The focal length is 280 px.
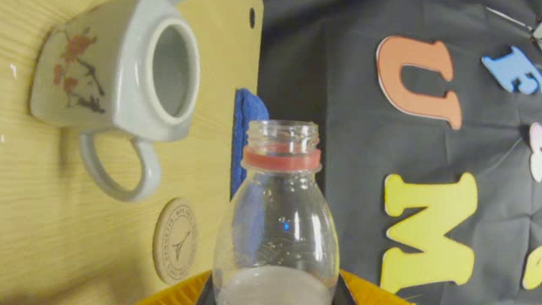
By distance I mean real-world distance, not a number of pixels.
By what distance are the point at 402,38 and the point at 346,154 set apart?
531 mm

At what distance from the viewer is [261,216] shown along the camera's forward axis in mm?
110

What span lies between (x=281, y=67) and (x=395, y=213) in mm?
555

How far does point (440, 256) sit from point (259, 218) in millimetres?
737

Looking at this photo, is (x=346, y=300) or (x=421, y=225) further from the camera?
(x=421, y=225)

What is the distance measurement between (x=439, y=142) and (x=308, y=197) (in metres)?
0.756

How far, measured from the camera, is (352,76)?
754mm

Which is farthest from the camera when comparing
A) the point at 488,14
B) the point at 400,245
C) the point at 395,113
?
the point at 488,14

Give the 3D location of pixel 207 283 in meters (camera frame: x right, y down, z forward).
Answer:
(-0.033, 0.075, 0.123)

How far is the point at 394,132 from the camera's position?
2.330 feet

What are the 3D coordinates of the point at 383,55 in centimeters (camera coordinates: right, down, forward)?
(35.6, -35.2, 77.7)

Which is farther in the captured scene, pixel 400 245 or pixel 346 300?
pixel 400 245

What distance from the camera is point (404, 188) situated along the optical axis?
2.184 ft

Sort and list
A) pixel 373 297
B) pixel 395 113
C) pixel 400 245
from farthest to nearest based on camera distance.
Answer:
pixel 395 113
pixel 400 245
pixel 373 297

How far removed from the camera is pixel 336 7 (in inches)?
32.63

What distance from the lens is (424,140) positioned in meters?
0.702

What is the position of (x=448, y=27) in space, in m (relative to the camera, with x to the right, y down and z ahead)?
(0.701, -0.566, 0.819)

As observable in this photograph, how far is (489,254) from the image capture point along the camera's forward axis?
58.5 centimetres

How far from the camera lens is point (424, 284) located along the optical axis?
22.87 inches

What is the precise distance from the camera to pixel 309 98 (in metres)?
0.736

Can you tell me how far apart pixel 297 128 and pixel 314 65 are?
0.718 m

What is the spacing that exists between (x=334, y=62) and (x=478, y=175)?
1.944ft

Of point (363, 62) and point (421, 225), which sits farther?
point (363, 62)
